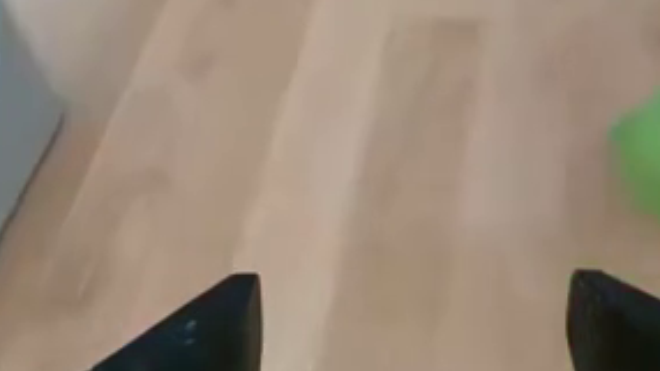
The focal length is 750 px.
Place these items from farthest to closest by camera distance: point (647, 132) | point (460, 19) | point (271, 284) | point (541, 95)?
point (460, 19) → point (541, 95) → point (271, 284) → point (647, 132)

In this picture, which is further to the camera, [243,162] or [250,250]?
[243,162]

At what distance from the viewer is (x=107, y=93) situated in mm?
408

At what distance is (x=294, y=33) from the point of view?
0.402 m

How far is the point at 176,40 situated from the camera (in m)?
0.420

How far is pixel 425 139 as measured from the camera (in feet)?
1.130

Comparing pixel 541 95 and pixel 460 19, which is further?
pixel 460 19

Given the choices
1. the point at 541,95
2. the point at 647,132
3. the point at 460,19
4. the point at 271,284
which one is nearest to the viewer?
the point at 647,132

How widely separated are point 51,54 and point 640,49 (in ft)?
1.051

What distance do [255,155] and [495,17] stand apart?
140 mm

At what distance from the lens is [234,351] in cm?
8.7

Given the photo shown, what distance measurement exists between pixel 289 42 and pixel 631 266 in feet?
0.684

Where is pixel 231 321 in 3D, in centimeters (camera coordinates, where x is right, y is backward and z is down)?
(-1.1, -8.6, 1.6)

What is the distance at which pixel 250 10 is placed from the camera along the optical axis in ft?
1.381

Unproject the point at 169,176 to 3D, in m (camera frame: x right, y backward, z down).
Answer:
(-0.077, -0.365, -0.004)

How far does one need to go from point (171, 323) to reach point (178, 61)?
34.0cm

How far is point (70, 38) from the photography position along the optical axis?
44.1 centimetres

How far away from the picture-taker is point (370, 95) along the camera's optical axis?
36.6 cm

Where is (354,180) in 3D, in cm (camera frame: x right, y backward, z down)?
(1.1, -34.0, -0.2)

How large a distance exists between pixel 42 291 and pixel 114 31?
0.166 meters

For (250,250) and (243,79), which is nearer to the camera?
(250,250)

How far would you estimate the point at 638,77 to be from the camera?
33.8 cm
